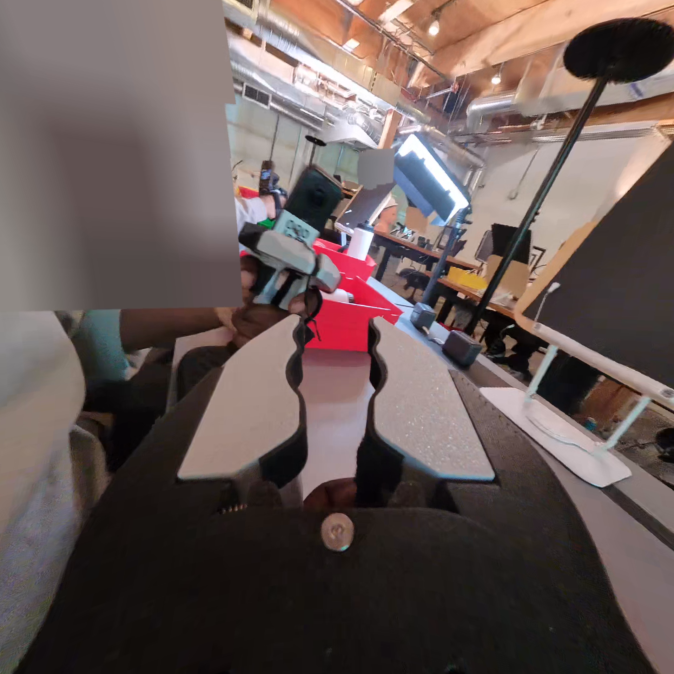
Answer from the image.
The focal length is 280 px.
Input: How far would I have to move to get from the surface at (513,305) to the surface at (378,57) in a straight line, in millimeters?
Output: ~4659 millimeters.
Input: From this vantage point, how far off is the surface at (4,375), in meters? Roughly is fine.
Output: ~0.18 meters.
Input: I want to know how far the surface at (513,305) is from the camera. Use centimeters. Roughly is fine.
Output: ~203 centimeters.
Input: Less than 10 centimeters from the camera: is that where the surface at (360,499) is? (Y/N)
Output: N.
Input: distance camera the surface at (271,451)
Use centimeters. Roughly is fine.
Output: ~7 centimeters.
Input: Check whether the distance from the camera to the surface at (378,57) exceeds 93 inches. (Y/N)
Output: Y.
